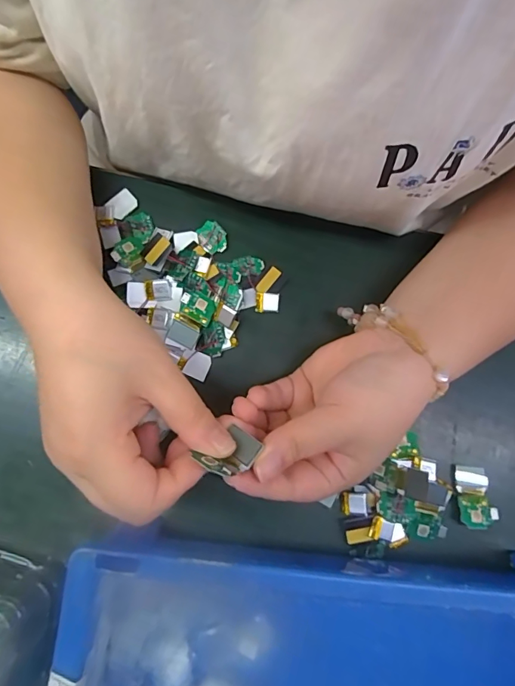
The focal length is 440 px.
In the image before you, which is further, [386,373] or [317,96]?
[386,373]

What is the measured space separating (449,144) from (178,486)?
0.690ft

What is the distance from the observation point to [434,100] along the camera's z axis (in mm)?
190

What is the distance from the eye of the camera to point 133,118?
0.25m

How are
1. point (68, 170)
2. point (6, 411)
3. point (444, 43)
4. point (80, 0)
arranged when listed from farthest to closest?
1. point (6, 411)
2. point (68, 170)
3. point (80, 0)
4. point (444, 43)

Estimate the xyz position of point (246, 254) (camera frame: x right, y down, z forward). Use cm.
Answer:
(-0.9, -6.8, 33.2)

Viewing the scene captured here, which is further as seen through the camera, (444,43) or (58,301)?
(58,301)

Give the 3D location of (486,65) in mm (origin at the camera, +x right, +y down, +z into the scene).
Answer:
(94, -115, 177)

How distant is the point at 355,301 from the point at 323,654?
0.753ft

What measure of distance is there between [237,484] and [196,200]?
0.21 m

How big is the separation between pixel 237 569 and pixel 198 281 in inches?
7.09

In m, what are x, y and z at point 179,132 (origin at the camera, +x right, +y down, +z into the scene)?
(-0.044, -0.121, 0.244)

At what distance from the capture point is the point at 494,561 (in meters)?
0.32

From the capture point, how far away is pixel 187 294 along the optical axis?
30.6 centimetres

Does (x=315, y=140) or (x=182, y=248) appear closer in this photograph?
(x=315, y=140)

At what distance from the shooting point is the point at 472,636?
0.30 m

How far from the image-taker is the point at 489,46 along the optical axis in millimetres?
171

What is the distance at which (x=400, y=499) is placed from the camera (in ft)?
0.99

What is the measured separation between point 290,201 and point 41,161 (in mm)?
154

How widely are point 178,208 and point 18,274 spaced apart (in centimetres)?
14.2

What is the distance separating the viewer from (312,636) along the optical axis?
11.23 inches

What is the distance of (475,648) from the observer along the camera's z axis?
0.30 metres

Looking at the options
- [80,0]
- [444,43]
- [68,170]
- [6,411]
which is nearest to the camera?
[444,43]
